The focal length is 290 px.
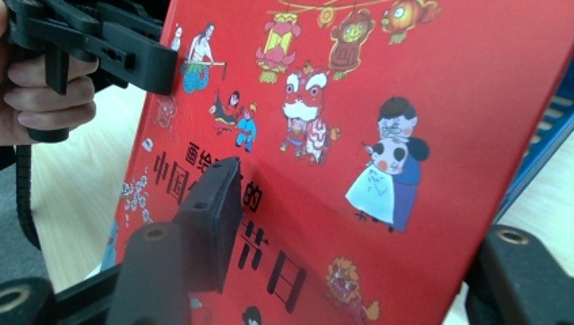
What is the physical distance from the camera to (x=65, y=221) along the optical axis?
11.66 inches

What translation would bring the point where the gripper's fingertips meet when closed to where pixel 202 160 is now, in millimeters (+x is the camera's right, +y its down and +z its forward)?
(-50, -9, 32)

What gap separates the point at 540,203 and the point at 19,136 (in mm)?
400

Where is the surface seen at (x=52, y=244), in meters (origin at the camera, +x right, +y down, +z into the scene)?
(-0.224, 0.079, 0.280)

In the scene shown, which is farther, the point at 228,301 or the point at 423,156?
the point at 228,301

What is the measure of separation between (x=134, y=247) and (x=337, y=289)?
0.067m

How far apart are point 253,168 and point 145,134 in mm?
99

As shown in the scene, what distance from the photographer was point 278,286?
98 mm

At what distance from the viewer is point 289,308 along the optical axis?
0.323 feet

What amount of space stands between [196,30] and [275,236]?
0.114 meters

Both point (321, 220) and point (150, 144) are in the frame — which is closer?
point (321, 220)

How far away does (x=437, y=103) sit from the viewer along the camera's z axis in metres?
0.070

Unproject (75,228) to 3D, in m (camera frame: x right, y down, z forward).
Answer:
(-0.208, 0.065, 0.288)

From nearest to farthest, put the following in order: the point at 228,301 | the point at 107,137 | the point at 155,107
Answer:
the point at 228,301
the point at 155,107
the point at 107,137

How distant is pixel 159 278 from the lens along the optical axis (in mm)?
54

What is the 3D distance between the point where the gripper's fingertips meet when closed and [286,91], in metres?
0.037

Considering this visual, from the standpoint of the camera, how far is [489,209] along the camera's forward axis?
0.207 feet

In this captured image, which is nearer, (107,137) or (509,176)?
(509,176)

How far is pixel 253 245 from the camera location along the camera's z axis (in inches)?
4.15

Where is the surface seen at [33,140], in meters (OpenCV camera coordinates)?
(-0.185, -0.016, 0.214)

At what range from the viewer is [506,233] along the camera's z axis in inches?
2.66

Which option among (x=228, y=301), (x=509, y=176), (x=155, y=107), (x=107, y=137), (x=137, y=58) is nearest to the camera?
(x=509, y=176)

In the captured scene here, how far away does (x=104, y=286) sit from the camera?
0.073 m

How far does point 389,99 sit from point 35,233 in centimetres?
37.6

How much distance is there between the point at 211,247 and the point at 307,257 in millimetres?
32

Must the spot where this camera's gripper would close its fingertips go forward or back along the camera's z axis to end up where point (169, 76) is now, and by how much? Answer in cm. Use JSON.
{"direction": "forward", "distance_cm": 4.1}

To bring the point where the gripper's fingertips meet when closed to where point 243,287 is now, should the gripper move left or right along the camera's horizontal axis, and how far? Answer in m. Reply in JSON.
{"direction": "left", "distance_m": 0.025}
